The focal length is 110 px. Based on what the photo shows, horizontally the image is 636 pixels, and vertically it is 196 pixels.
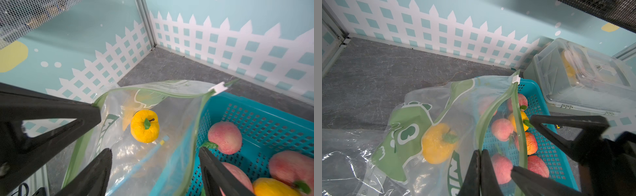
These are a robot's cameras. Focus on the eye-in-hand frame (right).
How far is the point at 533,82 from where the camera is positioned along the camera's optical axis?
41.6 centimetres

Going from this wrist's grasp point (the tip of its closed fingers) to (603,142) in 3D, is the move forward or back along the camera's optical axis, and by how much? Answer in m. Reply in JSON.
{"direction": "forward", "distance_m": 0.033}

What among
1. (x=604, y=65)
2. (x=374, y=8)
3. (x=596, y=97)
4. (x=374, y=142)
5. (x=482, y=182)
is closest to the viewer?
(x=482, y=182)

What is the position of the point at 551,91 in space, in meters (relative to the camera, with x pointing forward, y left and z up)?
(0.394, -0.254, 0.013)

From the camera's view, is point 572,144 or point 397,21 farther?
point 397,21

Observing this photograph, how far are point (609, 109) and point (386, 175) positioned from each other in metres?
0.821

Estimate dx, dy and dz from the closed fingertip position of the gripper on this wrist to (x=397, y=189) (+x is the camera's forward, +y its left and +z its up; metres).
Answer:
(0.170, 0.200, -0.164)

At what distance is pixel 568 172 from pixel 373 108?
57.9 centimetres

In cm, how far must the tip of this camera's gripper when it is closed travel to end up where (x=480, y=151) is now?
1.0

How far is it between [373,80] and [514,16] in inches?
20.46

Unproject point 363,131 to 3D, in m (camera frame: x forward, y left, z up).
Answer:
(0.291, 0.311, -0.090)

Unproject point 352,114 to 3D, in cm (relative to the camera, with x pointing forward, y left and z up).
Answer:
(29.9, 34.9, -4.9)

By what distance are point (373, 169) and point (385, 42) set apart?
0.420 meters

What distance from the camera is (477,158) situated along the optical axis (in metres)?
0.082

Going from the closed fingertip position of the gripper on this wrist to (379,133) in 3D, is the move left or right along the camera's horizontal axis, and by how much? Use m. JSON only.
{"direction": "left", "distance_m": 0.276}

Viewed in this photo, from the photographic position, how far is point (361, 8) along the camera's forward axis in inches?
13.81

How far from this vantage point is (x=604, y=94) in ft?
1.250

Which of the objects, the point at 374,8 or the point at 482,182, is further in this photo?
the point at 374,8

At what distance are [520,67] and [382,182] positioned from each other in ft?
2.231

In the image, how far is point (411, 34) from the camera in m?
0.433

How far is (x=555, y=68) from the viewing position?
394 millimetres

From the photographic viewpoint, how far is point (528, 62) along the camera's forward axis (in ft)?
1.947

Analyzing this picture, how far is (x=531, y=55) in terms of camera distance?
0.554 m

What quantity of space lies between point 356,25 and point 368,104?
29.6cm

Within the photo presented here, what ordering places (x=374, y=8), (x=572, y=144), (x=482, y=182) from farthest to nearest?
(x=374, y=8) > (x=572, y=144) > (x=482, y=182)

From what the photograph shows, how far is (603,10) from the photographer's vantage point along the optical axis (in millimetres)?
228

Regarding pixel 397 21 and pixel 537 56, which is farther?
pixel 537 56
